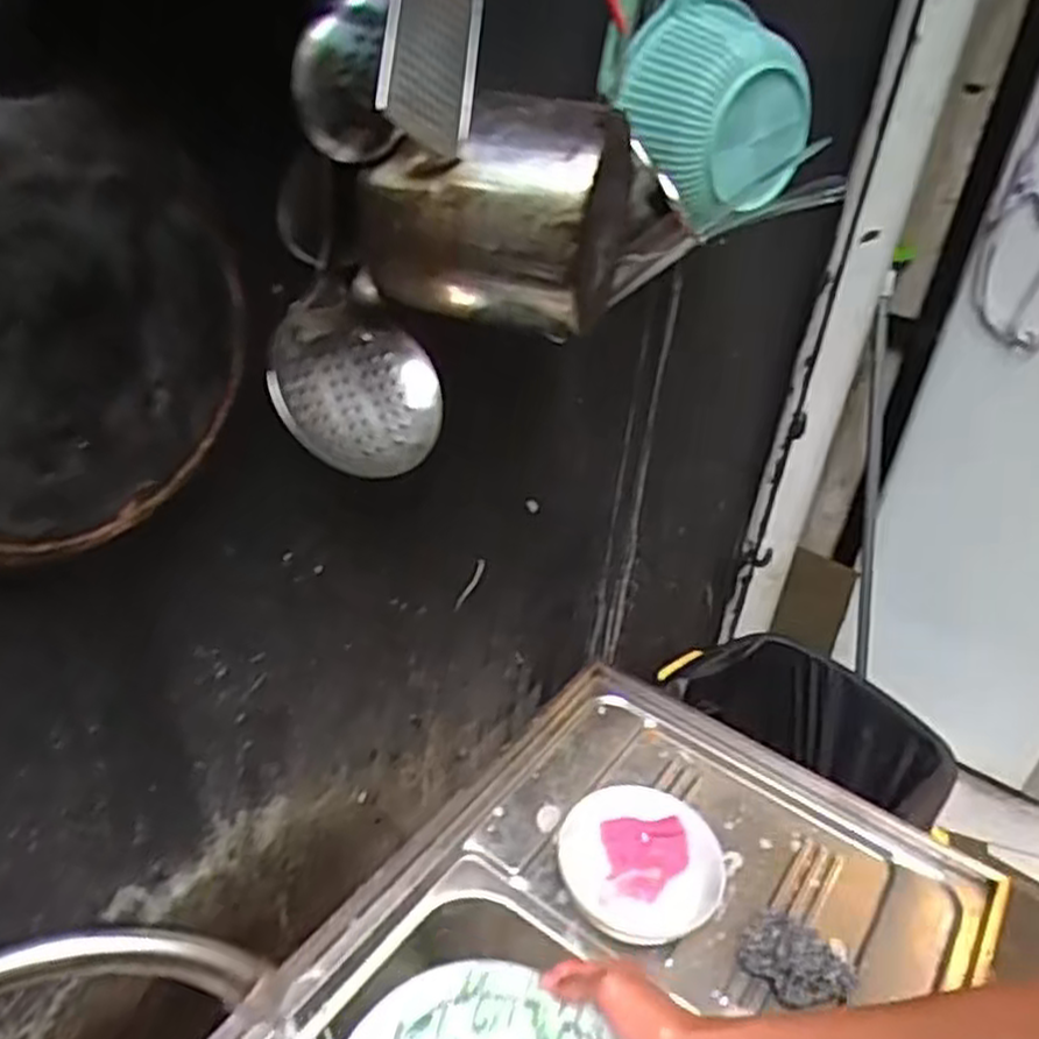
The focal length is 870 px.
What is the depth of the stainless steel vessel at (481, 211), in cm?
46.7
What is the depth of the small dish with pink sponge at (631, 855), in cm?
79.4
